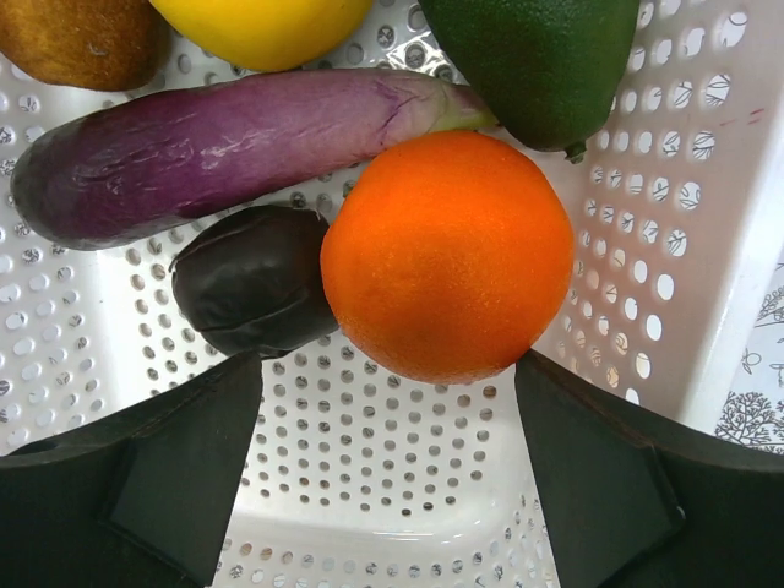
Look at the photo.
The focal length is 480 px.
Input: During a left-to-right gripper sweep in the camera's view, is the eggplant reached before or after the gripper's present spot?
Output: Before
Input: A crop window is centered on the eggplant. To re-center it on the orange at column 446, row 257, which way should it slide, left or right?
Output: Right
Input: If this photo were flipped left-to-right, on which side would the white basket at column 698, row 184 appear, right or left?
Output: Left
